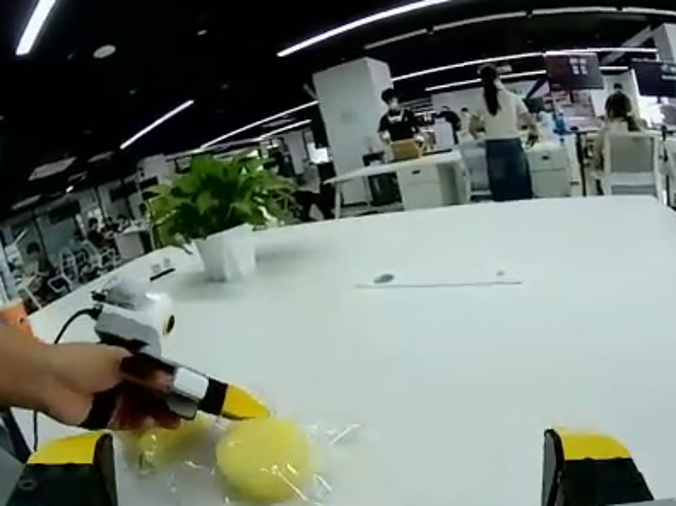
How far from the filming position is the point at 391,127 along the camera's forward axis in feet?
13.958

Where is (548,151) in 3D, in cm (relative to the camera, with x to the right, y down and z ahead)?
(174.1, -87.2, 254.4)

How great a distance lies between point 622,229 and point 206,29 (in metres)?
4.017

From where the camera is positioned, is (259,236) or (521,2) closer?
(259,236)

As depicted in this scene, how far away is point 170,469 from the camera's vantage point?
0.288 metres

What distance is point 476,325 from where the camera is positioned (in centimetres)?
43.1

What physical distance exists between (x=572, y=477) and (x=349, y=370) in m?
0.356

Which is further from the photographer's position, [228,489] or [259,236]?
[259,236]

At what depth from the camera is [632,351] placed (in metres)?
0.282

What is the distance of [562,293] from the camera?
0.441m

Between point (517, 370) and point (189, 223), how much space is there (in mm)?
784

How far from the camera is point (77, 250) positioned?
4897mm

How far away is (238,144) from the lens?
5677 mm

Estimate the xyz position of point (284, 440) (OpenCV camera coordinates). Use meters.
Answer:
(-0.042, 0.150, 0.259)

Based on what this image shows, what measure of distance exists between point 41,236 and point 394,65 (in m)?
6.867

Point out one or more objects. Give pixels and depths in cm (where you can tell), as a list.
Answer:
- white table (498, 354): 36.1 cm
- potted plant (221, 209): 83.6 cm
- round yellow silicone block (264, 460): 24.0 cm
- cable (79, 313)
- thin flat strip (444, 281): 58.7 cm

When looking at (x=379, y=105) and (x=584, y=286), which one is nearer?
(x=584, y=286)

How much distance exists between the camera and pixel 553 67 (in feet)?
7.935
